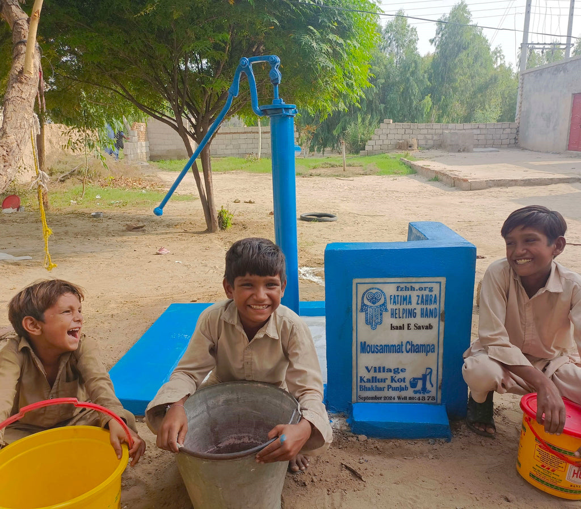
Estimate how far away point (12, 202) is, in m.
5.750
